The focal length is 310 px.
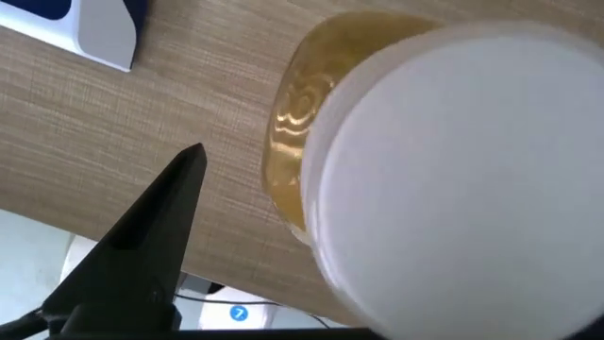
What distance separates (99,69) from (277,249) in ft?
0.519

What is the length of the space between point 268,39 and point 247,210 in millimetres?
106

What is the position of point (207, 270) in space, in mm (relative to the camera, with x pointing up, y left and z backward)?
(-72, 66, -215)

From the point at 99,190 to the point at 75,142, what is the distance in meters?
0.034

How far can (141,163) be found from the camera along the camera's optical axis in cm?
19.6

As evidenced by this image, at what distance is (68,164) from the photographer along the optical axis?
0.650 ft

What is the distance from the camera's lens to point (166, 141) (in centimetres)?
19.2

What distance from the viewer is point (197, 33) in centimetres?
18.0

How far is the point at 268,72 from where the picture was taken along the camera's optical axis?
0.600 ft

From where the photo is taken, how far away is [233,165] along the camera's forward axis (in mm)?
193

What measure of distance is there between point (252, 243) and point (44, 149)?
0.482 feet

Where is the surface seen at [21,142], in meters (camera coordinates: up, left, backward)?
(0.017, 0.180, -0.196)

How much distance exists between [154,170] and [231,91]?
72mm

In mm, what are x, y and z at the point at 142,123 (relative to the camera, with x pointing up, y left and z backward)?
(28, 99, -190)

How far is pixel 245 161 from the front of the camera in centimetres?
19.2

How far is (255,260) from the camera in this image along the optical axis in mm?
209

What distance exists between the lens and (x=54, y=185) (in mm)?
202

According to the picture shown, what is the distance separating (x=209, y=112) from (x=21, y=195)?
0.473 ft
